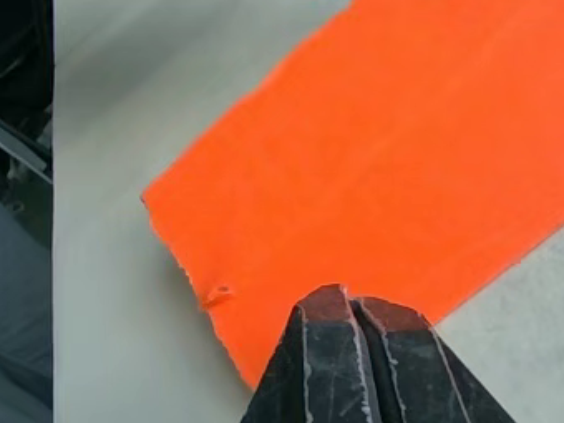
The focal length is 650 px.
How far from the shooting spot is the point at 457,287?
0.429 ft

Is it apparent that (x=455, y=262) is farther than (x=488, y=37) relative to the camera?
No

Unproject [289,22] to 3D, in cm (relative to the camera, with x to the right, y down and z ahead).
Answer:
(0.3, -6.8, 23.5)

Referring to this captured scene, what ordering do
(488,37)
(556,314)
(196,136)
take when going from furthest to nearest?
(196,136) → (488,37) → (556,314)

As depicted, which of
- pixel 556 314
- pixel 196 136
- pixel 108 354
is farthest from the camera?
pixel 196 136

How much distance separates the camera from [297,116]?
0.19 m

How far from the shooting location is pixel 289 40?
8.96 inches

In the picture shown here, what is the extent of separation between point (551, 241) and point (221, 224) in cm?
8.3

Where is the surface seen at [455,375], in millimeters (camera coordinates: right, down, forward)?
(19, 18, 70)

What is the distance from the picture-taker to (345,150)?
0.545 feet

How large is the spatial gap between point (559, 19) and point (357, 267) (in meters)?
0.08

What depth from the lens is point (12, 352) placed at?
629mm

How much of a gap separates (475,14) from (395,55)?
23mm

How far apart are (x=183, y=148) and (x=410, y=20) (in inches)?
3.51

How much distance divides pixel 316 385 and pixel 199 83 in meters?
0.20

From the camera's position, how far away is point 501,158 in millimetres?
139

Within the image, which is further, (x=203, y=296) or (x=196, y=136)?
(x=196, y=136)

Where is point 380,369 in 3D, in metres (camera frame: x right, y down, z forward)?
(0.011, 0.017, 0.071)

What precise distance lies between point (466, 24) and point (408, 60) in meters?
0.02

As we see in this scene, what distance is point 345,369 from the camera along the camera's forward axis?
2.75 inches

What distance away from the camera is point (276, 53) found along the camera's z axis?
227 mm

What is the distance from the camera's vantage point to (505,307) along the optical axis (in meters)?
0.12
